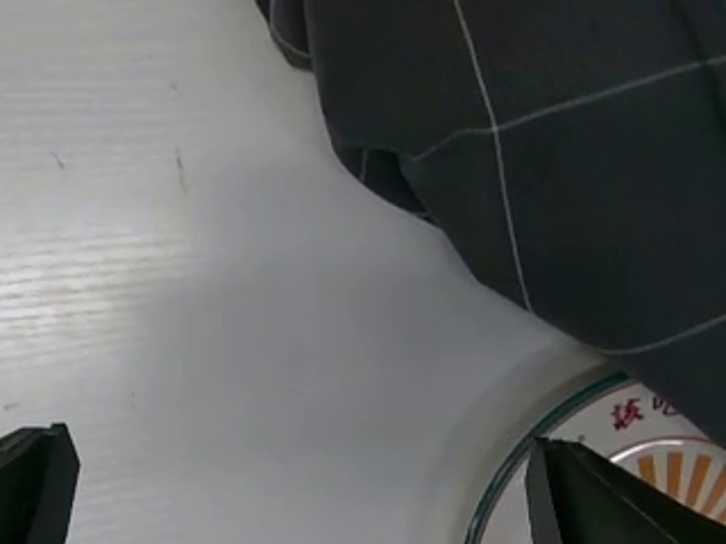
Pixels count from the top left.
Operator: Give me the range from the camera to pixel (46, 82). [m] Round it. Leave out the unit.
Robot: 0.34
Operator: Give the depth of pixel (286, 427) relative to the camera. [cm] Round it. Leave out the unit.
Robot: 36
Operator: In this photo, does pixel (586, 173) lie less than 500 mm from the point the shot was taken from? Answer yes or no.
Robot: yes
